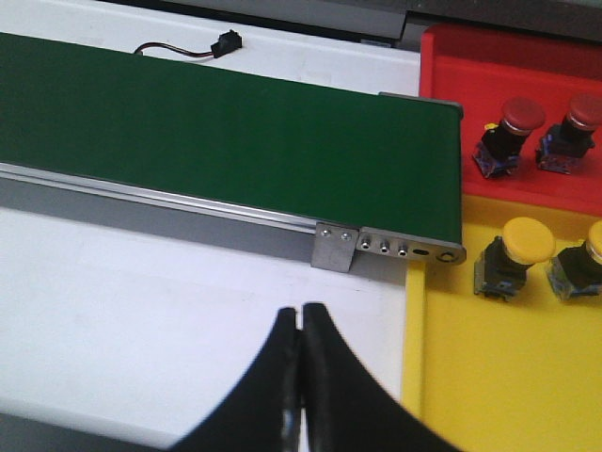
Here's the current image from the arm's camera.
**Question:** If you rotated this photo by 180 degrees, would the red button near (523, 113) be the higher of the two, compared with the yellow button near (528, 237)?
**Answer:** No

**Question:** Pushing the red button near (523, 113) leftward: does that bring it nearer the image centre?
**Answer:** Yes

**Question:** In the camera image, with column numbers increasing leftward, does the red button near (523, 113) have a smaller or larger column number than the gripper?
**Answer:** Smaller

